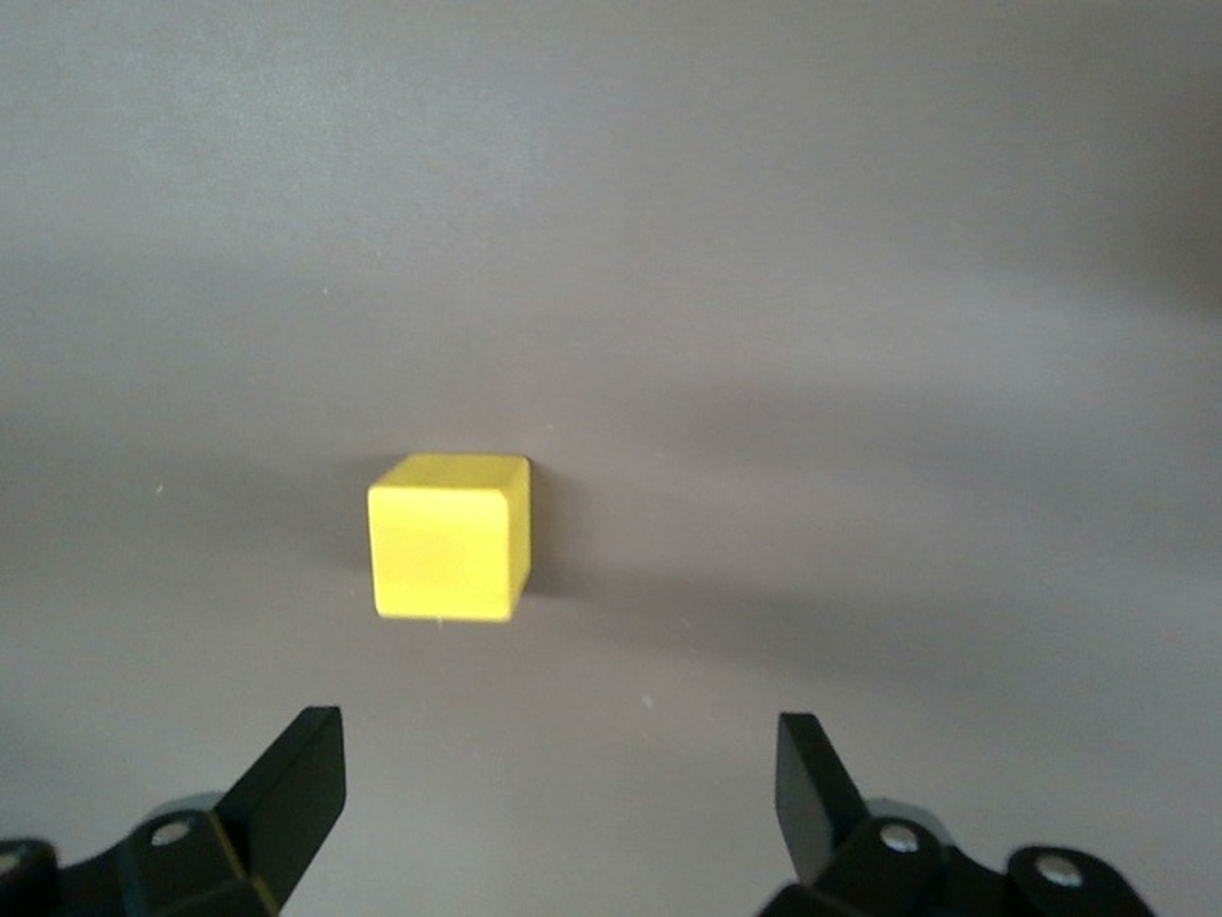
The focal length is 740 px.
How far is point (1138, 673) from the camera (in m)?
0.32
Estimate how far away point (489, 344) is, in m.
0.29
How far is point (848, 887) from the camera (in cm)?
9.4
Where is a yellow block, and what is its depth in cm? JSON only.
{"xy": [447, 514], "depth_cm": 25.9}
